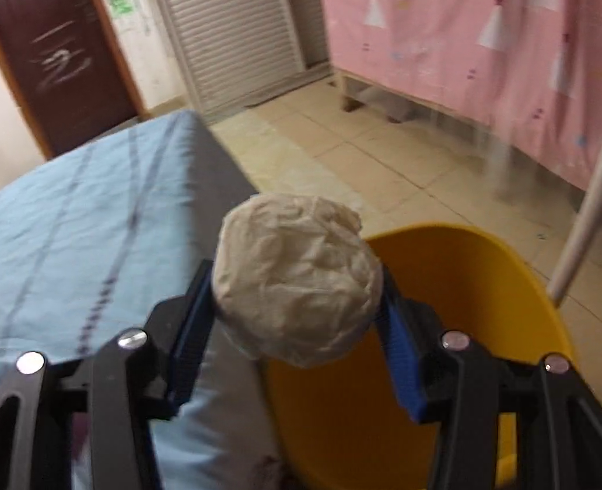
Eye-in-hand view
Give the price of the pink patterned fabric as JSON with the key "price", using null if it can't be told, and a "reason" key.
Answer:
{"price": null, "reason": "The photo doesn't show what the fabric cost."}
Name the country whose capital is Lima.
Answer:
Peru
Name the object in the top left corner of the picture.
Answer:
a brown door
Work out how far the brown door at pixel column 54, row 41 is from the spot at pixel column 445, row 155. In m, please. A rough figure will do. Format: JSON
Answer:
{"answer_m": 2.6}
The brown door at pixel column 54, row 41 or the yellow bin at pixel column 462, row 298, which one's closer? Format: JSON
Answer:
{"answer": "yellow bin"}
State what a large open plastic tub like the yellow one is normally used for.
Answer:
holding things or rubbish
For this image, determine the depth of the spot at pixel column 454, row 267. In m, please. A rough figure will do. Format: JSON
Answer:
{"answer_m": 0.3}
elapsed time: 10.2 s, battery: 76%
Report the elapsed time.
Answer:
The elapsed time is 10.2 s.
